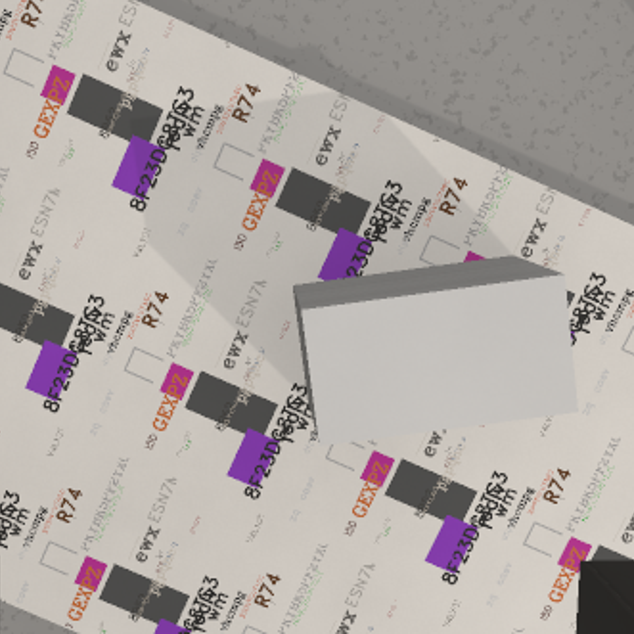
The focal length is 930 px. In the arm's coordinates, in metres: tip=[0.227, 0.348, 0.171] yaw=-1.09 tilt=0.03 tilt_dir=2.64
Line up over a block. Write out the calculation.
Block: pixel (435, 349)
Where the gripper would land: (268, 392)
Offset right in the image ≈ 0.037 m
Offset up in the image ≈ 0.021 m
Image right, in the arm's axes = (cos(yaw), sin(yaw)) = (cos(-1.09), sin(-1.09)) = (0.462, -0.887)
Image up, in the arm's axes = (-sin(yaw), cos(yaw)) = (0.887, 0.462)
Move = offset right × image right + offset up × image up = 0.037 × (0.462, -0.887) + 0.021 × (0.887, 0.462) = (0.036, -0.023) m
New position = tip + move = (0.227, 0.348) + (0.036, -0.023) = (0.263, 0.325) m
Distance to move = √(0.036² + (-0.023)²) = 0.043 m
Lined up before moving (within 0.02 m)? 0.043 ≥ 0.02, so no
